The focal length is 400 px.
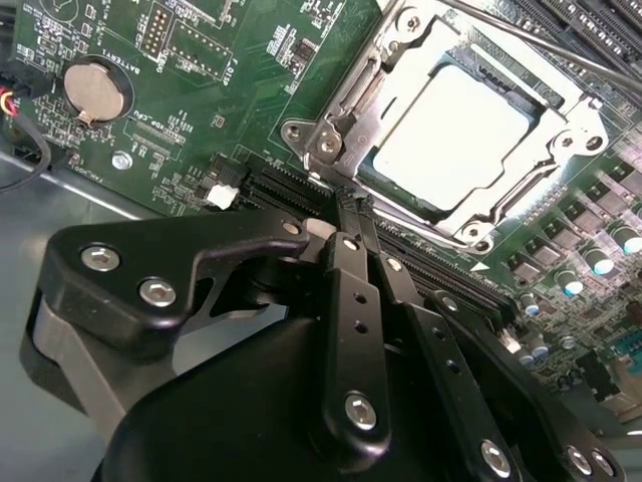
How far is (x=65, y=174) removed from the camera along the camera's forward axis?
0.520 ft

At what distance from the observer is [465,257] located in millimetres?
176

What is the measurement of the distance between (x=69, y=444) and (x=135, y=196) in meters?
0.186

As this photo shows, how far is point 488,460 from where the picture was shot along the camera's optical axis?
0.209ft

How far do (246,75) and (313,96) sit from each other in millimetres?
24

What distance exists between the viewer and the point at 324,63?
132 mm

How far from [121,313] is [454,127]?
0.381 feet

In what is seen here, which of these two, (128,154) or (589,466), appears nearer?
(589,466)

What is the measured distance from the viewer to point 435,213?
16.0 centimetres

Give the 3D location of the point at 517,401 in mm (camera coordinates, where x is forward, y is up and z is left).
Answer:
(92, -38, -46)

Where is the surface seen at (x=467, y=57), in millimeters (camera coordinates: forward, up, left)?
(125, 58, -47)

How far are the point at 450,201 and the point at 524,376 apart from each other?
0.072m

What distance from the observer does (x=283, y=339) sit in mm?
79

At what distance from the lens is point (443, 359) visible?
85 mm

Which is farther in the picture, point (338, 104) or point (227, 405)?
point (338, 104)

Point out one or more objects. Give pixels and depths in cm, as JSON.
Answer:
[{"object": "cpu cover", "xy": [331, 121], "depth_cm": 13.8}, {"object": "round coin battery", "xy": [95, 90], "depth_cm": 13.5}, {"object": "thin metal locking lever", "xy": [548, 44], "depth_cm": 12.4}]

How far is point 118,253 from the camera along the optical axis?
0.073 meters

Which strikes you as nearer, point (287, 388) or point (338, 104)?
point (287, 388)
